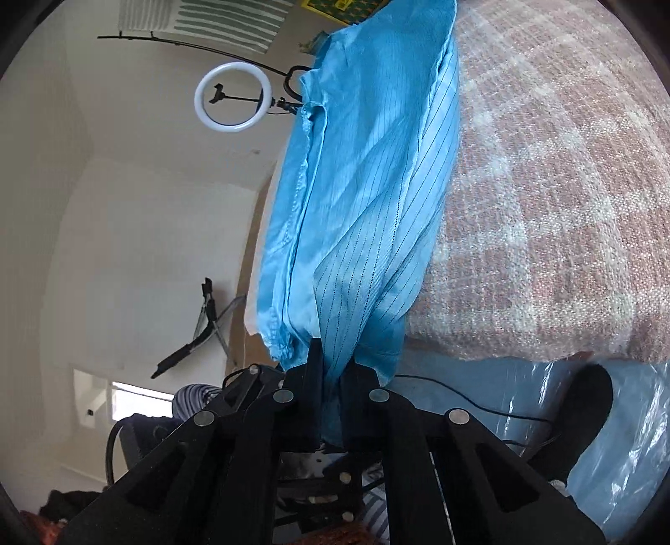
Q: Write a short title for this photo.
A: Gripper Holding Blue Striped Cloth
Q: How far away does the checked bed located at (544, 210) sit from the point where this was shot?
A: approx. 3.5 inches
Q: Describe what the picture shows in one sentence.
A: A black gripper holds a blue striped piece of fabric beside a pink and white checked surface, with a white ring-shaped object and pale walls in the background.
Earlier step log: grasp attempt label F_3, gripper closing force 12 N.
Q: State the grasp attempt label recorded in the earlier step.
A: The grasp attempt label was F_3.
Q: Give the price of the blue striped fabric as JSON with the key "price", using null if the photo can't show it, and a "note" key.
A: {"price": null, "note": "The price can't be told from the photo."}
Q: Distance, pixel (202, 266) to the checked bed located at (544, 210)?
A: approx. 119.1 inches
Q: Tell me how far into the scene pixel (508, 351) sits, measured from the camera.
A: approx. 4.2 inches
